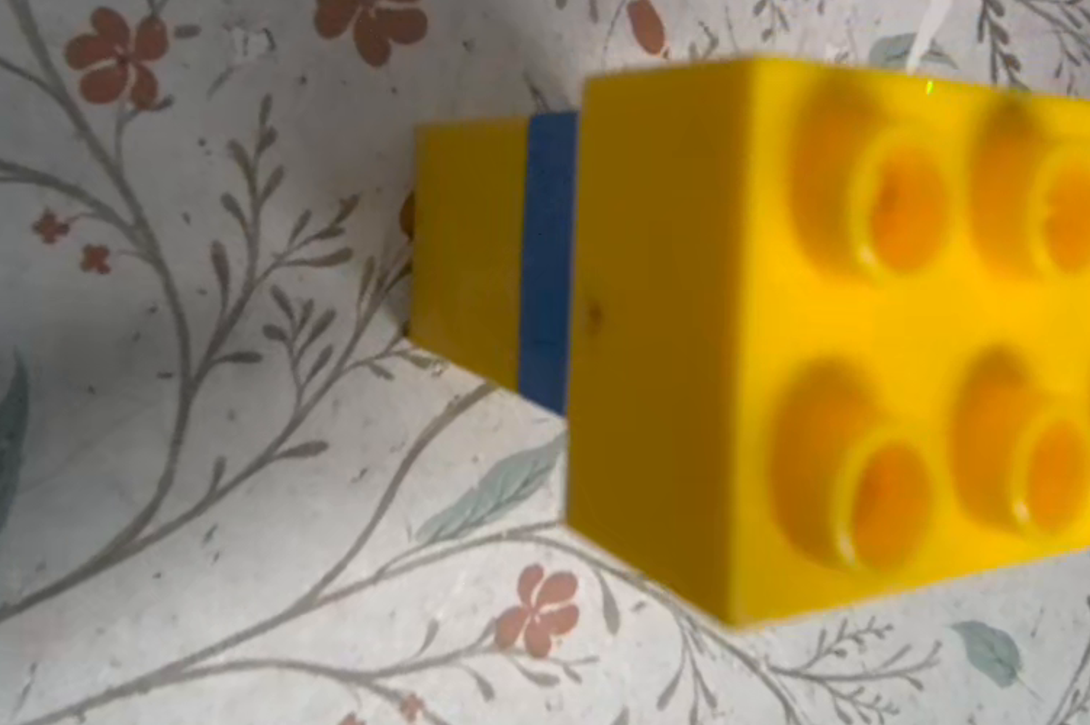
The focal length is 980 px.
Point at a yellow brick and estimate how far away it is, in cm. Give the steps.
Pixel: (933, 300)
Endpoints: (940, 581), (962, 84)
Apparent size = sqrt((962 - 940)**2 + (581 - 84)**2) = 497 px
True size ~ 3.0 cm
Distance from the camera = focal length * true size / apparent size = 980 * 3.0 / 497 = 5.9 cm
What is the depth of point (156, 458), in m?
0.134
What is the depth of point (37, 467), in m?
0.127
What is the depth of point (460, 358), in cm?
13.2
